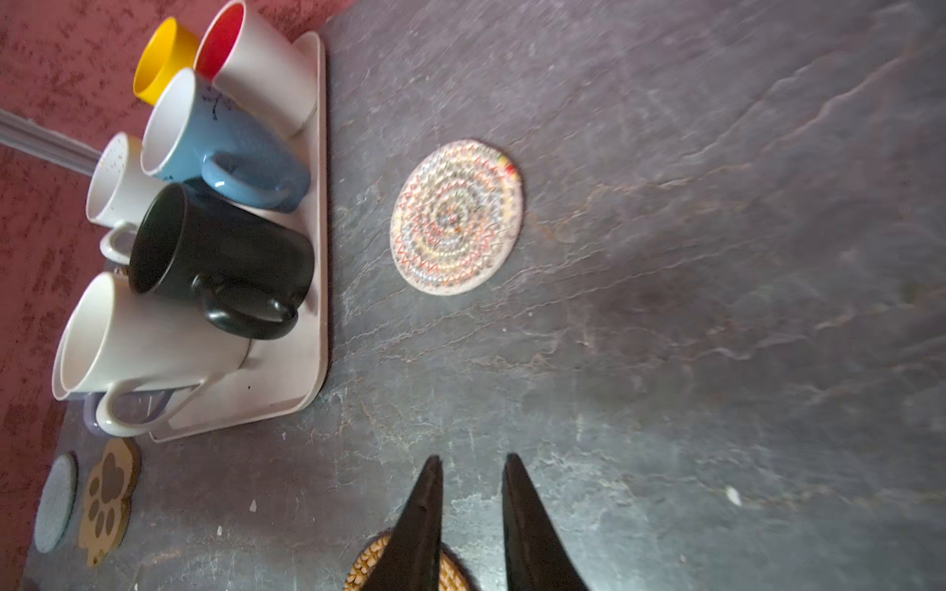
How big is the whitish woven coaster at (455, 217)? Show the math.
Real size ≈ 10.4 cm
Edge pixels: (423, 291), (490, 145)
Size in the image = sqrt((490 - 423)^2 + (291 - 145)^2) = 161 px
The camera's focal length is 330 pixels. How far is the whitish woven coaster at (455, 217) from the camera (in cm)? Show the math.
Depth = focal length * real size / size in the image = 330 * 10.4 / 161 = 21.3 cm
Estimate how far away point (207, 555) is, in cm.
28.3
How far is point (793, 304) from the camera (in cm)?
14.0
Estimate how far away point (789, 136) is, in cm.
15.3
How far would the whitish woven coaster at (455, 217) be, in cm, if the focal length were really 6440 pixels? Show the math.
Depth = focal length * real size / size in the image = 6440 * 10.4 / 161 = 416.0 cm
